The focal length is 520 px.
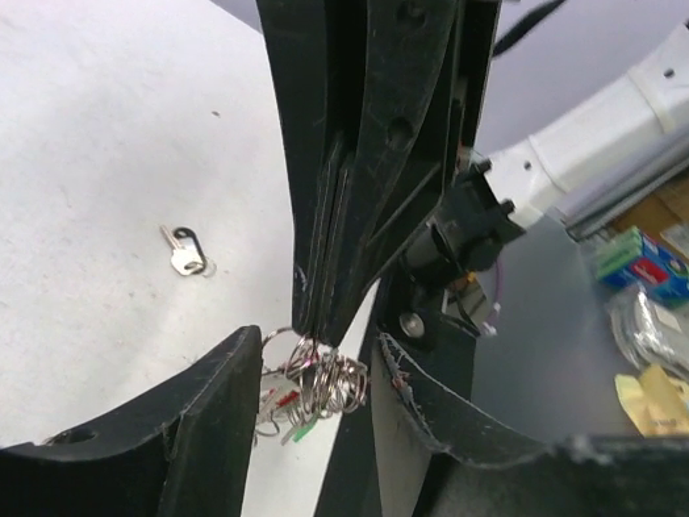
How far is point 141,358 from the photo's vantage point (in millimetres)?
392

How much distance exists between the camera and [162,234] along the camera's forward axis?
18.13 inches

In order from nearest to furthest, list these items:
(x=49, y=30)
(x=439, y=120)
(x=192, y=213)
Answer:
(x=439, y=120) < (x=192, y=213) < (x=49, y=30)

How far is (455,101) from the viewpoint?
175mm

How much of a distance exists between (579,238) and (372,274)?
28.18 inches

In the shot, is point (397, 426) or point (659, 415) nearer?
point (397, 426)

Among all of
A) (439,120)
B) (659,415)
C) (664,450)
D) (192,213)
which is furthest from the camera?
(659,415)

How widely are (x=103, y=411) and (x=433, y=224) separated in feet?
1.12

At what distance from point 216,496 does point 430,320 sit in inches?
18.67

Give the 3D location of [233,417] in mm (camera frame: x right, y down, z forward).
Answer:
(-24, 34, 107)

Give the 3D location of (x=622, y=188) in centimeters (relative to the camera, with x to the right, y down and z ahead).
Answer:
(39.8, -9.9, 75.1)

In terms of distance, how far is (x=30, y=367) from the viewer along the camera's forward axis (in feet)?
1.15

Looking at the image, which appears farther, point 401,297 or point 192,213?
point 401,297

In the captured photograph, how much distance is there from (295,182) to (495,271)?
53.9 centimetres

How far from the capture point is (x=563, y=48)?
2.235 feet

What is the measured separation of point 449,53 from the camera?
150mm

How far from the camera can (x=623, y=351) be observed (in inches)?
27.32

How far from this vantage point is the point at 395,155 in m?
0.16

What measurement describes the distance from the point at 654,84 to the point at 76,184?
0.48m

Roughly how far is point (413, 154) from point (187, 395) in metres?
0.12

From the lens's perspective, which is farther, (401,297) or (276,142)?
(276,142)

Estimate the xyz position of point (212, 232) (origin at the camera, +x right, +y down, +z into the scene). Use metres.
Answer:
(-0.125, -0.025, 0.489)

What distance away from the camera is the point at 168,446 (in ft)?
0.23
